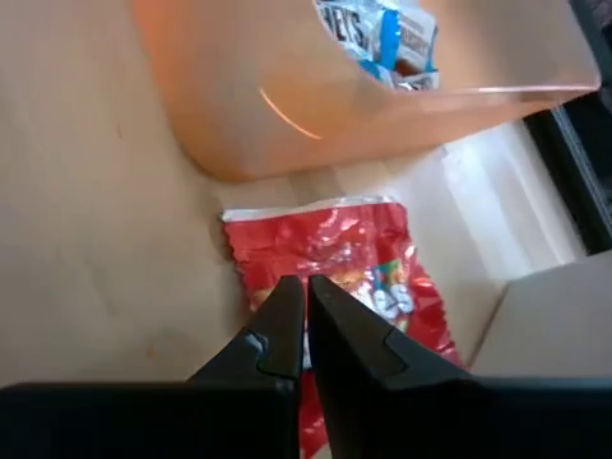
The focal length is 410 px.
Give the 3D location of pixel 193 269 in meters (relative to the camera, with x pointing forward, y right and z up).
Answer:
(0.117, -0.033, -0.011)

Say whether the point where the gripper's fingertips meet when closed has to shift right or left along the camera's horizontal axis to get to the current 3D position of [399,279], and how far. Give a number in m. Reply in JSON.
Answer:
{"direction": "right", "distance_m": 0.031}

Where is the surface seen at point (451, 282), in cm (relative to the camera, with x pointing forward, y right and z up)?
(20.0, 6.8, -2.5)

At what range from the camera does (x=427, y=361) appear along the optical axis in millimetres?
66

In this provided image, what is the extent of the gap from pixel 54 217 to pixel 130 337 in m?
0.035

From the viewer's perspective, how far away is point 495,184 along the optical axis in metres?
0.261

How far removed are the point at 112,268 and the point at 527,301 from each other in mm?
193

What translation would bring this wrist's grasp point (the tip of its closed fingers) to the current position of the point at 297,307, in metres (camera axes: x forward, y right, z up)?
(-0.025, -0.004, 0.002)

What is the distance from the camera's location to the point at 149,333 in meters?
0.104

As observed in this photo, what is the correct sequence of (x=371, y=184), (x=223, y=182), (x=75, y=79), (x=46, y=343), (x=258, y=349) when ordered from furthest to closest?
(x=371, y=184) > (x=223, y=182) > (x=75, y=79) > (x=46, y=343) > (x=258, y=349)

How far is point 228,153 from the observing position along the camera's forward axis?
116mm

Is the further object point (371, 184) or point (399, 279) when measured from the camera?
point (371, 184)

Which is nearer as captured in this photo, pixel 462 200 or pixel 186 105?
pixel 186 105

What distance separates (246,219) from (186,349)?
4.1cm

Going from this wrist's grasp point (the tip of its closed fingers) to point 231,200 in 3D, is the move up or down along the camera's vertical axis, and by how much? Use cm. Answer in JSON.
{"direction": "up", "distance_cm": 2.7}

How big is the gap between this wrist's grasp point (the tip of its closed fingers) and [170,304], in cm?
3.9

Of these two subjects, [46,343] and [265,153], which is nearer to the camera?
[46,343]

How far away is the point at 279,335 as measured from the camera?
0.071 meters

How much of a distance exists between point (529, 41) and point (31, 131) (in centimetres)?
21.4

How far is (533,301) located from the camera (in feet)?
0.685

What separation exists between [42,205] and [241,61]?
0.060 m

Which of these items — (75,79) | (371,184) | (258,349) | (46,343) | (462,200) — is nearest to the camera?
(258,349)

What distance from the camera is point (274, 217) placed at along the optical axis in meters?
0.130

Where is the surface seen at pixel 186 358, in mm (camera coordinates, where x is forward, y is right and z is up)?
(109, -32, -34)

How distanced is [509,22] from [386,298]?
0.156 metres

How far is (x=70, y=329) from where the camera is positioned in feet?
0.304

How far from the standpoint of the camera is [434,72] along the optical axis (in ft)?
0.670
